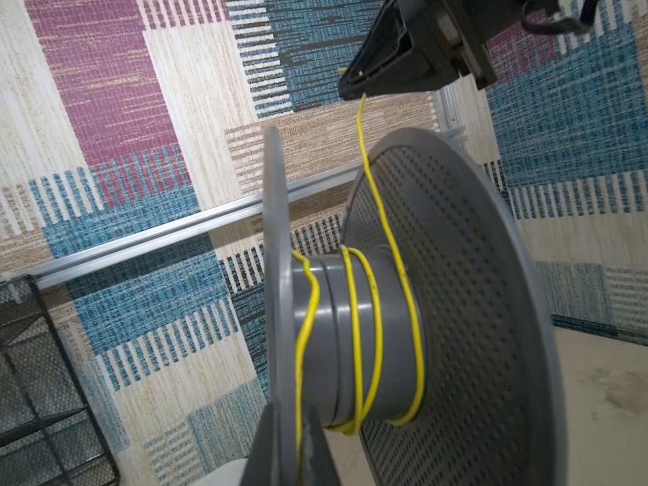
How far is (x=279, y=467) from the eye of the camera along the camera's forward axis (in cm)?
6.7

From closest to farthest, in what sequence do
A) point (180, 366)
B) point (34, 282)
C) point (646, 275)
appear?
point (34, 282)
point (180, 366)
point (646, 275)

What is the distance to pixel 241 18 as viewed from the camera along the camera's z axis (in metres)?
0.519

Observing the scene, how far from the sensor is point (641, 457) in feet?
1.232

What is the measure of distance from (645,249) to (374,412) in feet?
2.090

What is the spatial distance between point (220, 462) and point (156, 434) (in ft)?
0.386

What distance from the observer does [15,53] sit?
0.380 m

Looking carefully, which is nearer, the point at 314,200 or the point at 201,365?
the point at 201,365

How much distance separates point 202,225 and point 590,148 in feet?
2.065

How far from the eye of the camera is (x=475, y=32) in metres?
0.203

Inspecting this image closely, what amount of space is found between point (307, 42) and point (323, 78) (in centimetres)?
6.4

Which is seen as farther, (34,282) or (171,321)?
(171,321)

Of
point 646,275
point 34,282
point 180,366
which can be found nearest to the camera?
point 34,282

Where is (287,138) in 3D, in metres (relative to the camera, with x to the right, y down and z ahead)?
(-0.070, -0.178, 0.569)

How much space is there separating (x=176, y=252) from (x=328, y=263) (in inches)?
17.08

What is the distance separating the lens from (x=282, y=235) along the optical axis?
7.5cm

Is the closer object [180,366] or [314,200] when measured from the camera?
[180,366]

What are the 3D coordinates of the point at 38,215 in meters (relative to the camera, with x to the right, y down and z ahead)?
(-0.398, -0.035, 0.402)

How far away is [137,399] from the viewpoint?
46.8 cm

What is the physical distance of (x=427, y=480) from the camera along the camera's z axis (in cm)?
12.1

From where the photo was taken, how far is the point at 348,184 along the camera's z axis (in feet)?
2.075

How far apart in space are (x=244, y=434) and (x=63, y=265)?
38.4 cm

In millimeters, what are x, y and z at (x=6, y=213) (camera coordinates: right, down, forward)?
(-429, -38, 385)
